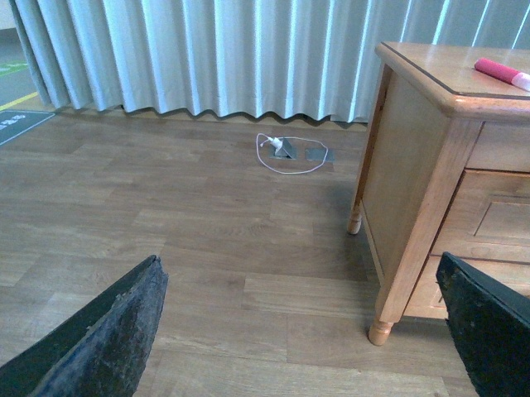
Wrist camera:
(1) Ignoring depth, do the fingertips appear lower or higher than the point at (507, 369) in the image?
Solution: higher
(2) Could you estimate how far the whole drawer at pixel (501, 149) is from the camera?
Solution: 41.2 cm
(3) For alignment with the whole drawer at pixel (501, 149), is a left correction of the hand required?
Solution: no
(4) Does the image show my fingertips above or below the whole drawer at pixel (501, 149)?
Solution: below
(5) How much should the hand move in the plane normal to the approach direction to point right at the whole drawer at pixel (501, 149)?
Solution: right 28.8 cm; down 8.0 cm
